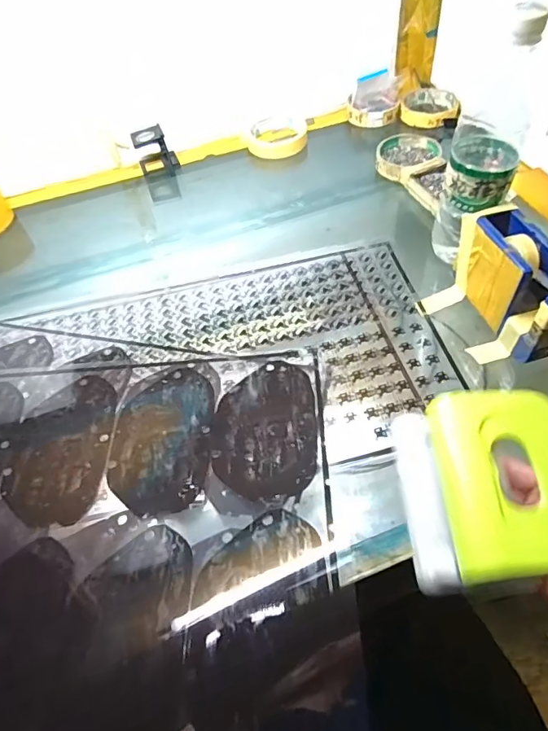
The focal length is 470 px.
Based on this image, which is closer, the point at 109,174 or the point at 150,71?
the point at 109,174

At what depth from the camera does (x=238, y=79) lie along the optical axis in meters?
0.835

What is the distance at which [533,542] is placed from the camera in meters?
0.227

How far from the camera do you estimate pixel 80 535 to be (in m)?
0.365

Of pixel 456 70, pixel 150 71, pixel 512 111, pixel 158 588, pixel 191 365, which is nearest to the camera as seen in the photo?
pixel 158 588

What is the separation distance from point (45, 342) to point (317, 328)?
287 millimetres

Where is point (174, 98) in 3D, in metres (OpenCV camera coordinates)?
(-0.181, -0.488, 0.846)

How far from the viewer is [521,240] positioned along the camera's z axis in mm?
397

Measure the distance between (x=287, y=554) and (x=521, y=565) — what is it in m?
0.141

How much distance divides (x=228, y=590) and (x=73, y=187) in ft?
2.106

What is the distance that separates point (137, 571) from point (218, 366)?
0.192 meters

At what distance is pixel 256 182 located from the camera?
0.803 m

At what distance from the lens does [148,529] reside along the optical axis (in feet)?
1.155

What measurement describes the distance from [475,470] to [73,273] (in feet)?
2.535

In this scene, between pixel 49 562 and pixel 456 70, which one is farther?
pixel 456 70

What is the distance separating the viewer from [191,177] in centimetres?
74.1

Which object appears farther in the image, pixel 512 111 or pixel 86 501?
pixel 512 111

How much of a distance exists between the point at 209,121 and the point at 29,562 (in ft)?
2.624

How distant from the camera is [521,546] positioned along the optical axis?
227 millimetres

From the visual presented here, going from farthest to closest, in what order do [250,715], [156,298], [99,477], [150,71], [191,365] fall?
[150,71] → [156,298] → [191,365] → [99,477] → [250,715]

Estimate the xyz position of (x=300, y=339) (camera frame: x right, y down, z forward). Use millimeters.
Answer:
(26, -27, 464)

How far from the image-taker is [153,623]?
29.8 centimetres

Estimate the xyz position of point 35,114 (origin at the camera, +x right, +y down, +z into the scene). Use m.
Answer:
(-0.393, -0.415, 0.770)
